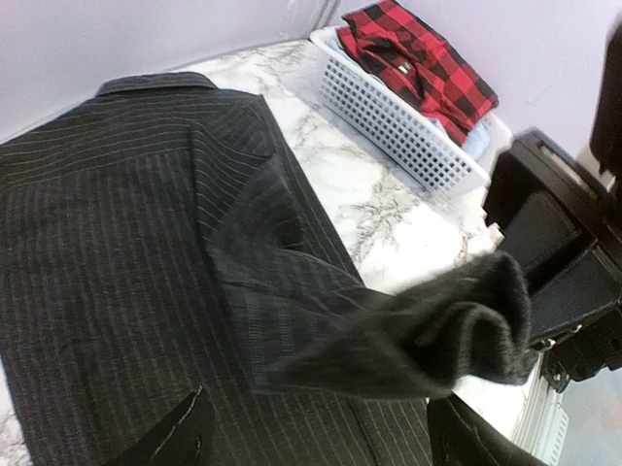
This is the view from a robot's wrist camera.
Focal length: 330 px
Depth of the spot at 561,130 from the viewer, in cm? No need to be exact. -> 46 centimetres
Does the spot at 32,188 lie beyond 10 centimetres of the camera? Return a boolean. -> true
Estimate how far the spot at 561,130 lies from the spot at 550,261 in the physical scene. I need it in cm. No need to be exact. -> 57 centimetres
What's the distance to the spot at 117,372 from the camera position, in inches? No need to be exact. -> 8 inches
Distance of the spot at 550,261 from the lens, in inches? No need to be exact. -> 3 inches
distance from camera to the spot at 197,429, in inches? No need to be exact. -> 3 inches
